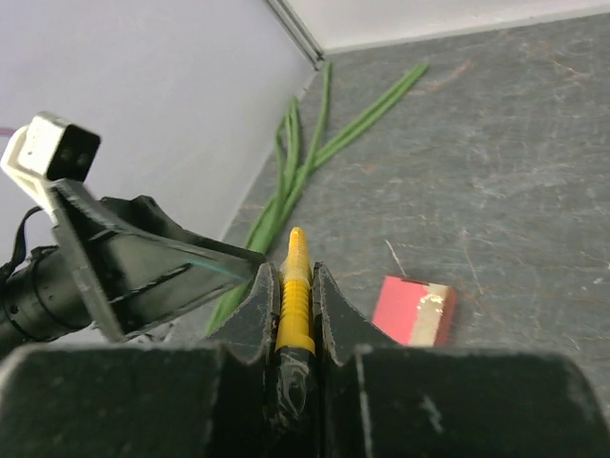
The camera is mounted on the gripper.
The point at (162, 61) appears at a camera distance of 66 cm.
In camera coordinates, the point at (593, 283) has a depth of 35 cm.
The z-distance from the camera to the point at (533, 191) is 42 cm.
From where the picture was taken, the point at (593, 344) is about 33 cm away.
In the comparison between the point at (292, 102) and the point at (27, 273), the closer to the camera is the point at (27, 273).
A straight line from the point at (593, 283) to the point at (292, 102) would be 63 cm long.
